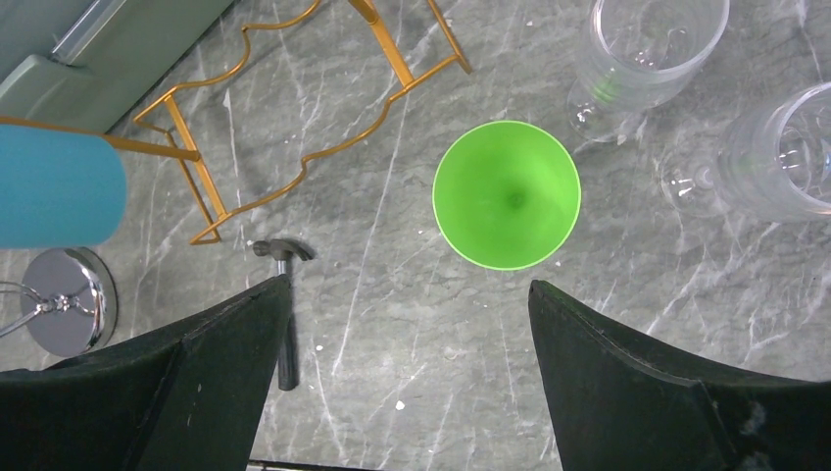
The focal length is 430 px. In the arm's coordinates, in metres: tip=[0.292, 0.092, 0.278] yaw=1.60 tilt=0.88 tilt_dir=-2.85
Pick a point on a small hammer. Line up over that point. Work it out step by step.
Small hammer: pixel (278, 247)
Going straight down, the gripper lands at: (467, 260)
Gap right in the picture ≈ -0.235 m
Gap up in the picture ≈ -0.006 m (measured in the arm's xy plane; from this camera angle, the point appears above the landing spot)
Picture right, in the arm's axes = (cos(yaw), sin(yaw)) = (cos(1.60), sin(1.60)) = (-0.029, 1.000)
Picture up, in the arm's axes = (-sin(yaw), cos(yaw)) = (-1.000, -0.029)
Move = gap right × picture right + gap up × picture up = -0.235 × (-0.029, 1.000) + (-0.006) × (-1.000, -0.029) = (0.013, -0.235) m
Goal = tip + move = (0.292, 0.092) + (0.013, -0.235) = (0.305, -0.143) m
Length of the move = √(0.013² + (-0.235)²) = 0.235 m
Lined up before the move (within 0.02 m)? 0.235 ≥ 0.02, so no
